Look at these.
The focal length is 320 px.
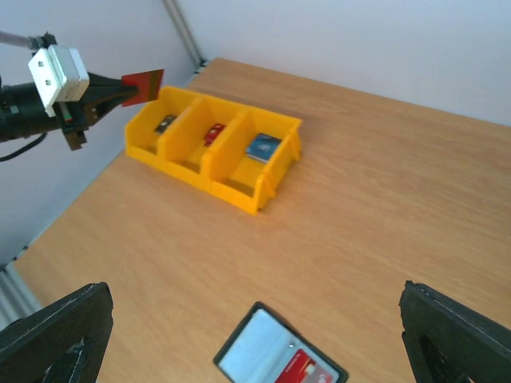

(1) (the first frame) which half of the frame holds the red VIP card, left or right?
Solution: Left
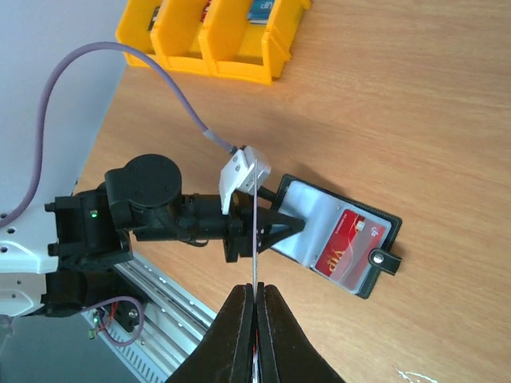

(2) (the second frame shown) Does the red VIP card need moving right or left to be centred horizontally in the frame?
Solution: Left
